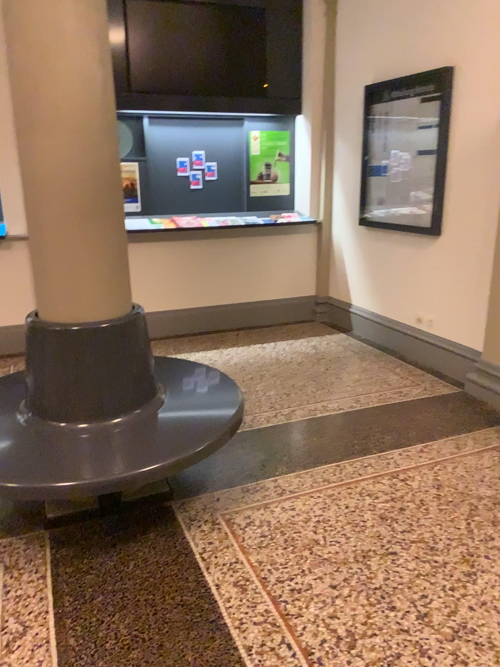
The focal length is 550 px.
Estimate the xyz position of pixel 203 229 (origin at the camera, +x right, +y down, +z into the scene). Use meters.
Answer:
(-0.41, -0.87, 4.95)

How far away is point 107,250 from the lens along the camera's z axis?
90.9 inches

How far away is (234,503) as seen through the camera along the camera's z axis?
2527 mm

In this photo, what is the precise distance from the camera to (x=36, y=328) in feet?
7.48

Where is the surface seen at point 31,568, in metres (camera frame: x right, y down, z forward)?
(-0.83, 0.93, 2.12)

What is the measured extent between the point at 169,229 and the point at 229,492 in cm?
285

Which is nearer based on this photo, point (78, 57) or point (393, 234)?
point (78, 57)

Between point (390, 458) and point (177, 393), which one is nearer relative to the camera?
point (177, 393)

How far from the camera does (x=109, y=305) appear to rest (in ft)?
7.73

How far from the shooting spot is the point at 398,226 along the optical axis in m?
4.37

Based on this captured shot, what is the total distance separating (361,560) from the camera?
2.13 m

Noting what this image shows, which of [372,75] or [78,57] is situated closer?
[78,57]

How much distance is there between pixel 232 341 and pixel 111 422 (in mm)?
2688

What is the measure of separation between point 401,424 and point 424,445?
0.89ft

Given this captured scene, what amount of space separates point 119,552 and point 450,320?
284 centimetres

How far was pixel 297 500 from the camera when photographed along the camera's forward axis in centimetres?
254

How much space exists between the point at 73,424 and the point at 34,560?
534 millimetres

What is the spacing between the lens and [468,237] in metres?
3.73

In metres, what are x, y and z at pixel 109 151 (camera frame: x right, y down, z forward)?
(-0.56, -0.70, 2.22)

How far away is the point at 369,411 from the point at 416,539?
4.13 feet

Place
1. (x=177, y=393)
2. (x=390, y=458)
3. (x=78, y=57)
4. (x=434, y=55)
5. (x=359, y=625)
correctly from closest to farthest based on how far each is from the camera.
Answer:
(x=359, y=625) → (x=78, y=57) → (x=177, y=393) → (x=390, y=458) → (x=434, y=55)

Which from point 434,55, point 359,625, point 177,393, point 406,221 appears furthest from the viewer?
point 406,221

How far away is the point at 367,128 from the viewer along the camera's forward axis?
4598 mm
